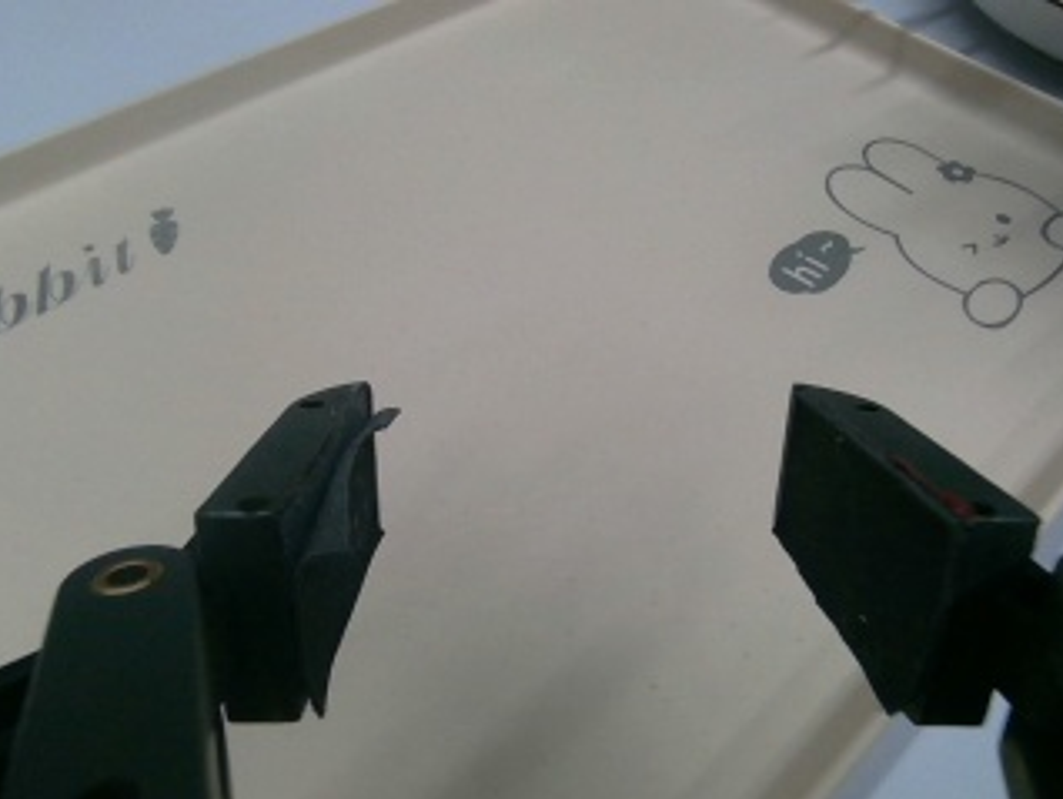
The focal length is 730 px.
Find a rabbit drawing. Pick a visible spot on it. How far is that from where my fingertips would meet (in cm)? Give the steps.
Where the fingertips would meet: pixel (573, 449), depth ≈ 11.4 cm
Rabbit drawing: pixel (964, 229), depth ≈ 28.2 cm
Forward = object depth - fingertip depth = 28.2 - 11.4 = 16.8 cm
Right of the fingertips ≈ 16.7 cm
Down from the fingertips ≈ -7.5 cm
Straight-line distance = √(forward² + right² + down²) = √(16.8² + 16.7² + (-7.5)²) = 24.8 cm
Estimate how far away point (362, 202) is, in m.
0.279
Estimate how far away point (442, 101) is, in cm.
31.1
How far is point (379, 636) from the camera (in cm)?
19.0
